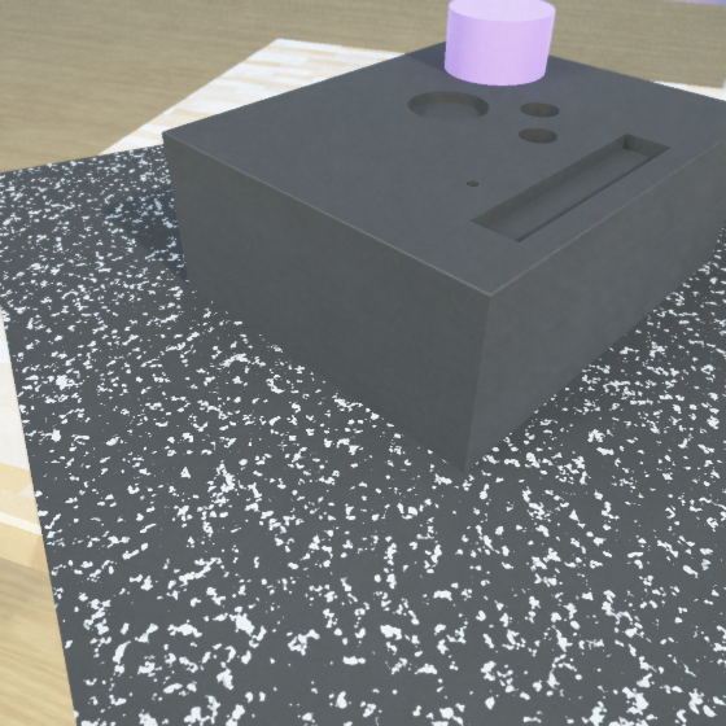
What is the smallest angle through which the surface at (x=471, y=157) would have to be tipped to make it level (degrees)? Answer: 0°
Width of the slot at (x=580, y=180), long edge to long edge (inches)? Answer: 0.7 inches
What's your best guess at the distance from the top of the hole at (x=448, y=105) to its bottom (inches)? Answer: 0.2 inches
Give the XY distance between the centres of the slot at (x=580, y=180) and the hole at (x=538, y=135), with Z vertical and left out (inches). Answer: 1.6 inches
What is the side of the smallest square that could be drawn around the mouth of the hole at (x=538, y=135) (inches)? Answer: 0.6 inches
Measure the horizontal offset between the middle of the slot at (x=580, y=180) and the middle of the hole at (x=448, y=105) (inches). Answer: 3.2 inches
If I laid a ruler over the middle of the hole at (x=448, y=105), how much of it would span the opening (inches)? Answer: 1.4 inches
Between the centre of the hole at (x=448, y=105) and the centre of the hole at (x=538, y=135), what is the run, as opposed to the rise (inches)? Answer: 1.8 inches
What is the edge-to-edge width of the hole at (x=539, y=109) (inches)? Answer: 0.7 inches
